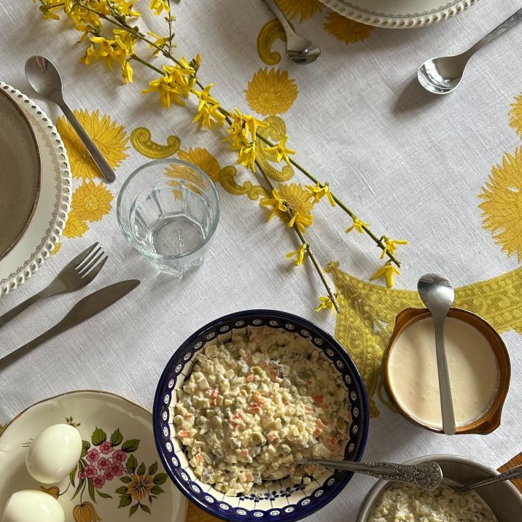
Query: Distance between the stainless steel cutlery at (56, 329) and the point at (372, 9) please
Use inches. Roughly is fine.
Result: about 16 inches
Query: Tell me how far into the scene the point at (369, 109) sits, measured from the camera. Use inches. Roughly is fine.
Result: about 37 inches
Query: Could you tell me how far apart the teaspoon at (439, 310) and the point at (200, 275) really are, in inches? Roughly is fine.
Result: about 9 inches
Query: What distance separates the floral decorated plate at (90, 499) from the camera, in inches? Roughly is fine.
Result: about 36 inches
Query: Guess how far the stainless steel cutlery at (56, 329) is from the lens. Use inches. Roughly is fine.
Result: about 36 inches
